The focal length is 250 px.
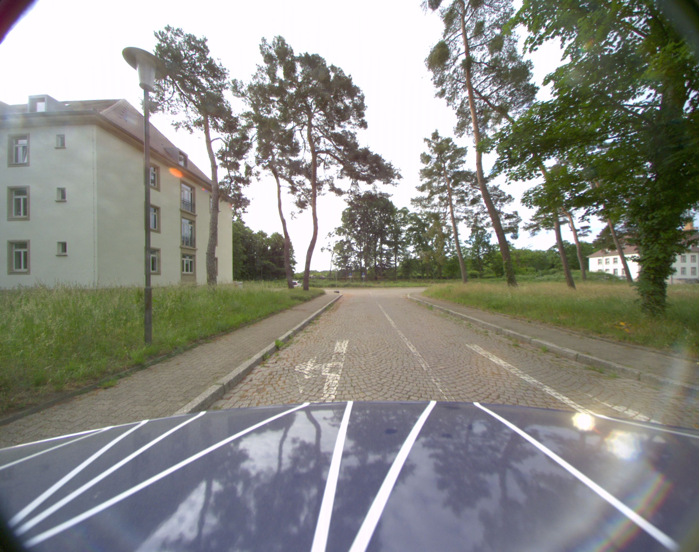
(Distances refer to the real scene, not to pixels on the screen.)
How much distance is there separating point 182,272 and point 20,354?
2272 cm

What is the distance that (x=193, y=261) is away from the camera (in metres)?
25.0

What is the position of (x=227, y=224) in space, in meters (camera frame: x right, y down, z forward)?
(-15.63, -6.90, 31.08)

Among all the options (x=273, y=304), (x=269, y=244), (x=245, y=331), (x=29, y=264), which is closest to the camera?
(x=245, y=331)

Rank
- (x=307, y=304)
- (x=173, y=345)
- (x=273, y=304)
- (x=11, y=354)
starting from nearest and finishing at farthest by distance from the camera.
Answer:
1. (x=11, y=354)
2. (x=173, y=345)
3. (x=273, y=304)
4. (x=307, y=304)

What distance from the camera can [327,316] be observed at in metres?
11.4

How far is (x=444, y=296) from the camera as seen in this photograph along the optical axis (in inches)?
680

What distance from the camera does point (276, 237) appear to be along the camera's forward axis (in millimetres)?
73422

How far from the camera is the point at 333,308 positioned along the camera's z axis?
14363 millimetres

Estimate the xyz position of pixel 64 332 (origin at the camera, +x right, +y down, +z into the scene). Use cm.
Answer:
(-472, 88, 405)

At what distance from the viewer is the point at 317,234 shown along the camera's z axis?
21.6 meters

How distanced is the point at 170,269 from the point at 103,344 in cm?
2100

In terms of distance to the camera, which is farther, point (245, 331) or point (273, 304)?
point (273, 304)

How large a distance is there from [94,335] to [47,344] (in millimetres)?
858

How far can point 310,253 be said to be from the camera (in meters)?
21.8

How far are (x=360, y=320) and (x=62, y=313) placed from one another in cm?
794

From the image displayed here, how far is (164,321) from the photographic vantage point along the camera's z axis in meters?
5.06

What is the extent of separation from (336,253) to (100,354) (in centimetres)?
7372

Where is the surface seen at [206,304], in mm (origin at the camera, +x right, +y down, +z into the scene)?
(-4606, 820, 7806)

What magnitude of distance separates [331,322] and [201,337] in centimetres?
489

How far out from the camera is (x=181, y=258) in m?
23.1

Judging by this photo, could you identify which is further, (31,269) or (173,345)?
(31,269)

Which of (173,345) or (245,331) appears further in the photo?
(245,331)
